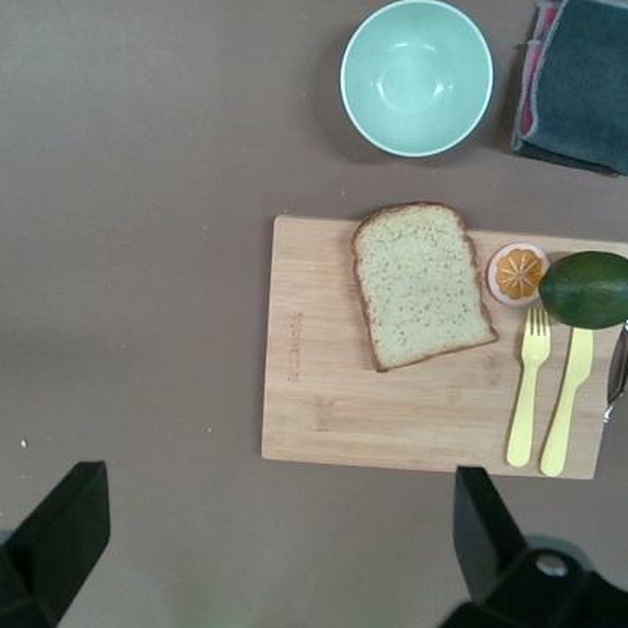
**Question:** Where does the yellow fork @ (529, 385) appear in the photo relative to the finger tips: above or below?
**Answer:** The yellow fork @ (529, 385) appears above the finger tips in the photo.

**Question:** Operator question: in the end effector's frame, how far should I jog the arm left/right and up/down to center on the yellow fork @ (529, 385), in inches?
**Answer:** It's 8.1 inches right and 3.9 inches down.

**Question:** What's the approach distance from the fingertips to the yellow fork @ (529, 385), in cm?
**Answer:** Around 38.0 centimeters to go.

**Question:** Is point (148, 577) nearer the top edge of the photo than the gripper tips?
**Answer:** No.

